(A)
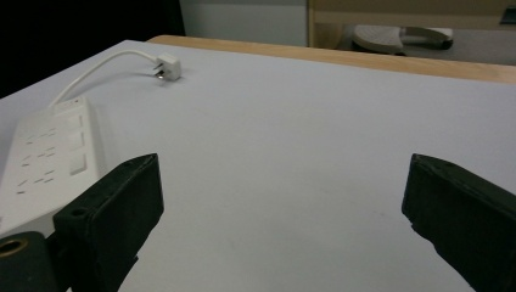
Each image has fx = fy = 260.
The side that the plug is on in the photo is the left.
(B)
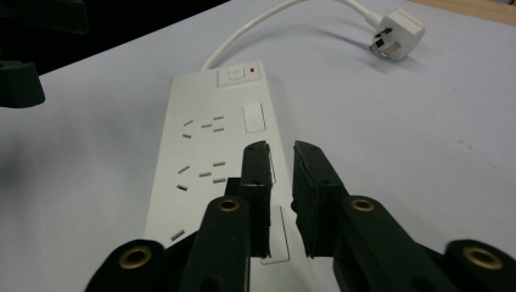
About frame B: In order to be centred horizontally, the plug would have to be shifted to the left.
